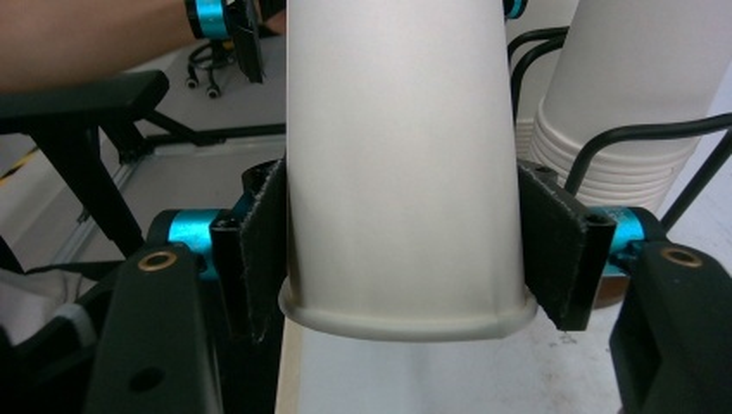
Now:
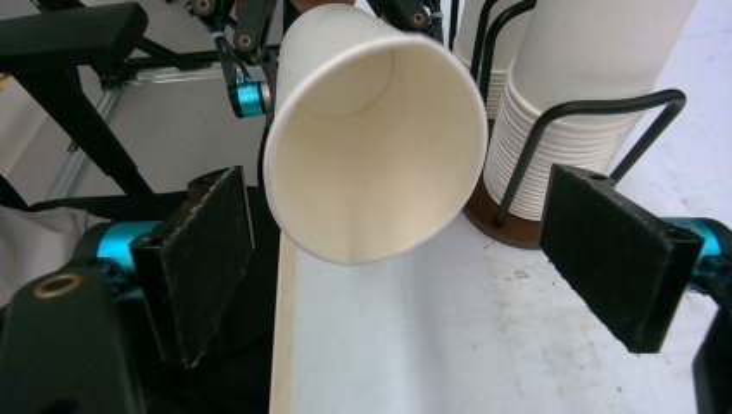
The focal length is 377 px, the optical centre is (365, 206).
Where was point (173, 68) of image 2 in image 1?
[189, 143]
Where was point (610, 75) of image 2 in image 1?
[660, 97]
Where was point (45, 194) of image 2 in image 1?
[46, 263]
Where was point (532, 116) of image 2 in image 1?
[572, 151]
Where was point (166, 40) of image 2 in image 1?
[185, 119]
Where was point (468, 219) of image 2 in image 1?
hidden
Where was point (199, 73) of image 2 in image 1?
[213, 148]
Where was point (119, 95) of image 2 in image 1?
[135, 168]
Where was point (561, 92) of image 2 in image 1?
[603, 120]
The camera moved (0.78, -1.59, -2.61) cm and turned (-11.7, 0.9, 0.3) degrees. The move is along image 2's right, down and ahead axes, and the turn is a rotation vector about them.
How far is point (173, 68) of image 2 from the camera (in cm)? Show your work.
Same point in image 1: (189, 143)
Lens distortion: small
Without the rotation = (189, 143) rotated by (11.7, -0.9, -0.3) degrees = (171, 60)
Disparity in y = 60 - 68 = -8 px, too small to triangulate
Depth ≈ 158.6 cm
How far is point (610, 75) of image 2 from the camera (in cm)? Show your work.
Same point in image 1: (660, 97)
Lens distortion: small
Without the rotation = (660, 97) rotated by (11.7, -0.9, -0.3) degrees = (674, 7)
Disparity in y = 7 - 75 = -68 px
Pixels from centre = 7 - 206 = -199 px
Depth = (focal length * move down - pixels from centre * move ahead) / disparity = (377 * (-1.59) - (-199) * (-2.61)) / (-68) = (-599.43 - 519.39) / (-68) = -1118.82 / (-68) = 16.5 cm
